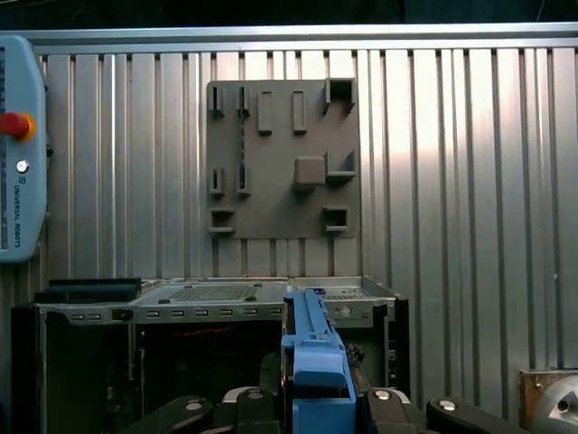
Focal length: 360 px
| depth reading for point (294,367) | 12.0 centimeters |
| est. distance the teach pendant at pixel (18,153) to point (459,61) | 60.4 centimeters |
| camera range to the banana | not in frame |
